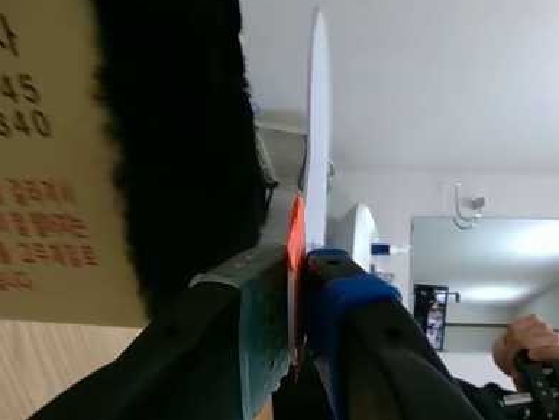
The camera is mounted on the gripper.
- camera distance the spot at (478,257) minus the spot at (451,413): 2.81 m
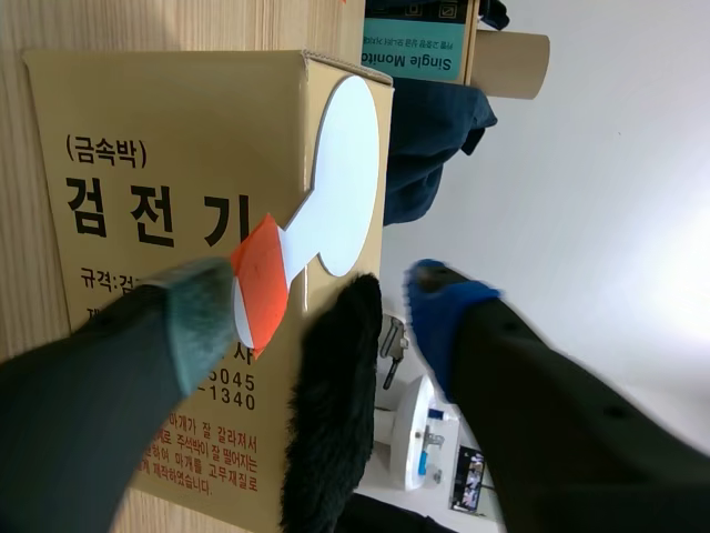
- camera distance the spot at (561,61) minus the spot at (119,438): 0.88 m
